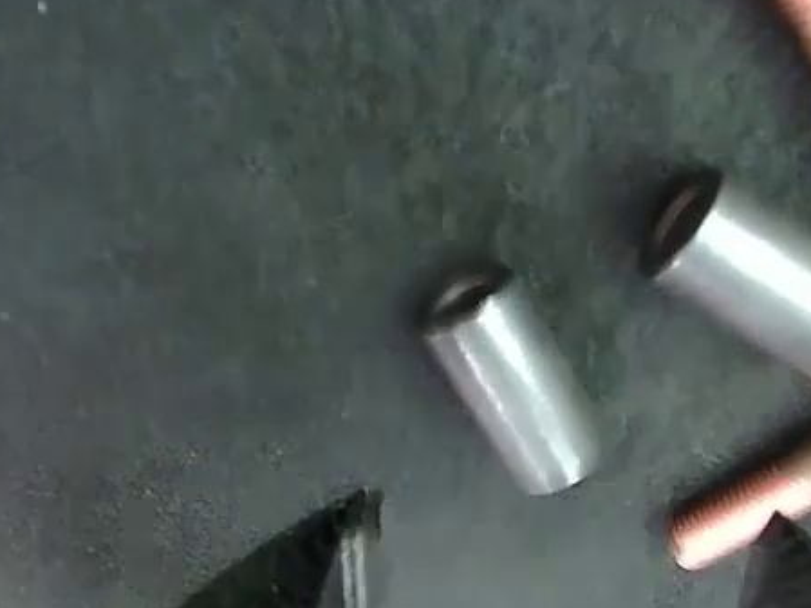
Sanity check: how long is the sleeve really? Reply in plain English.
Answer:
Estimated 42 mm.
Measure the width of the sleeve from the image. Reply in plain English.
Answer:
Around 18 mm, I'd say.
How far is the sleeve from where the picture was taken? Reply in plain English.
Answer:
Somewhere near 136 mm.
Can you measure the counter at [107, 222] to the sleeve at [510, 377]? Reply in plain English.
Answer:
It comes to 74 mm.
